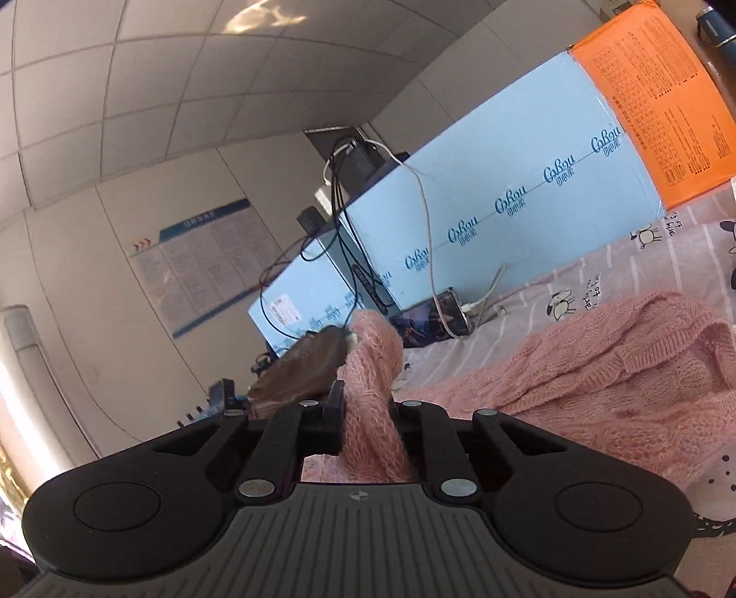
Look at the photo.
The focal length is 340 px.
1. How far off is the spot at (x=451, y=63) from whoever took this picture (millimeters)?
3080 millimeters
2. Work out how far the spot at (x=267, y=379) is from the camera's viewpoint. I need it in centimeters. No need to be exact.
72 centimeters
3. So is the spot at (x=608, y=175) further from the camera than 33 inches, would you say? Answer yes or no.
no
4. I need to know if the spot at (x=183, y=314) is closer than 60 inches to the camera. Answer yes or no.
no
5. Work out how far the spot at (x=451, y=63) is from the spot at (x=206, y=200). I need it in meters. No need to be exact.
3.03 meters
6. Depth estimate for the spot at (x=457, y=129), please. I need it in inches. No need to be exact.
17 inches
